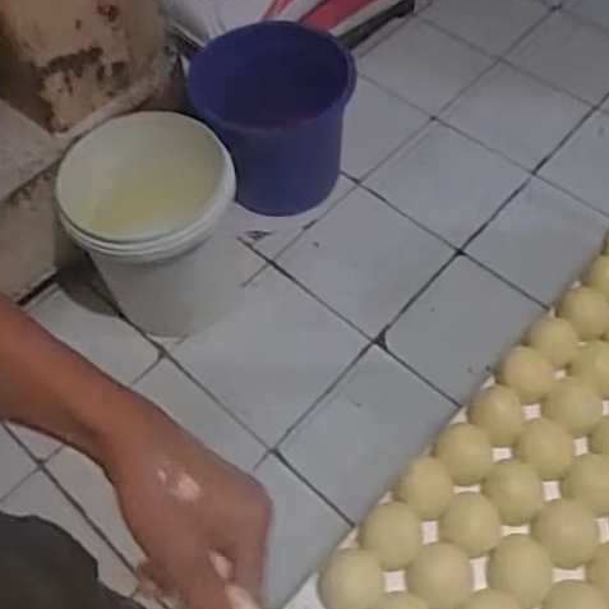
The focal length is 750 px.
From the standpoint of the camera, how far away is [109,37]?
139.0cm

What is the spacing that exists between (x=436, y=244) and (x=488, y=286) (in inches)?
5.75

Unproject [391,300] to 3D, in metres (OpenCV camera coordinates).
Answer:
(0.184, -0.012, 1.595)

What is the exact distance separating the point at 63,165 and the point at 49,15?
319mm

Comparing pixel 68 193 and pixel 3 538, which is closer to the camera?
pixel 3 538

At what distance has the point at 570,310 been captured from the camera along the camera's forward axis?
666mm

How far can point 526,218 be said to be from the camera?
1866mm

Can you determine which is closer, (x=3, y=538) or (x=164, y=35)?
(x=3, y=538)

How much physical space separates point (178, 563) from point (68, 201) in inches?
46.21

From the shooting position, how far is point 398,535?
584 mm

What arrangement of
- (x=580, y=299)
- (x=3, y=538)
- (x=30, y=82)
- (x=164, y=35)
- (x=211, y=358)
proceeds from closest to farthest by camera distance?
(x=580, y=299)
(x=3, y=538)
(x=30, y=82)
(x=211, y=358)
(x=164, y=35)

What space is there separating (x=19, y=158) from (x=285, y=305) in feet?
2.013

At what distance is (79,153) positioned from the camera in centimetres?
147.8

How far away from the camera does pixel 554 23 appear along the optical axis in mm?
1944

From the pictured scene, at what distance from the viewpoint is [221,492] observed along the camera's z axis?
45.9 centimetres

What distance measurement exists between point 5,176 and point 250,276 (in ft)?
1.768

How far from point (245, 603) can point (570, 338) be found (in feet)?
1.167

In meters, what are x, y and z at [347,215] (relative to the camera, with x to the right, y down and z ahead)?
(0.101, -0.210, 1.727)

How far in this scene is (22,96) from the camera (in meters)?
1.427

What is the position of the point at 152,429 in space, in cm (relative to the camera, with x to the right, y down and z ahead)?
(-8.8, 7.1, 45.8)

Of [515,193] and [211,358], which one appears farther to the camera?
[515,193]

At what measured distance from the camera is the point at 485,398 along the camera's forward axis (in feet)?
2.065

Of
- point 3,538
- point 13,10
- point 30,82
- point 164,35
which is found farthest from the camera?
point 164,35
